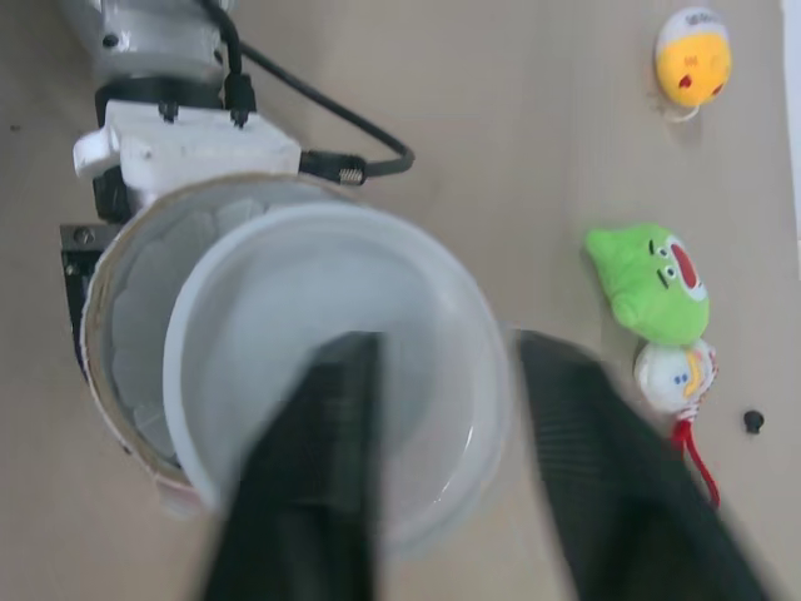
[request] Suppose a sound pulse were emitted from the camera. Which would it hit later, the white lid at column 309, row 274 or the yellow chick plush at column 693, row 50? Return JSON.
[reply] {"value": "the yellow chick plush"}
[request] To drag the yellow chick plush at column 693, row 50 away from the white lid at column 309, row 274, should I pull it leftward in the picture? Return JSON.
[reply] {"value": "no"}
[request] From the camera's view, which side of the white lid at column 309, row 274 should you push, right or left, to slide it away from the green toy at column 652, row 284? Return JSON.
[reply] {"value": "right"}
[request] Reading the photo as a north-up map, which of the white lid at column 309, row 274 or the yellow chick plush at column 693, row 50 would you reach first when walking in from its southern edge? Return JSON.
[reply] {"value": "the white lid"}
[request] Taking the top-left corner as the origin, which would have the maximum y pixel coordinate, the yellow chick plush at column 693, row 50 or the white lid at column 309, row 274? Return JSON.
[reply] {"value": "the white lid"}
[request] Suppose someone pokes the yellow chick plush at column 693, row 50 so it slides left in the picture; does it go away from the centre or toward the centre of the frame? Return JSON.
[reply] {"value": "toward the centre"}
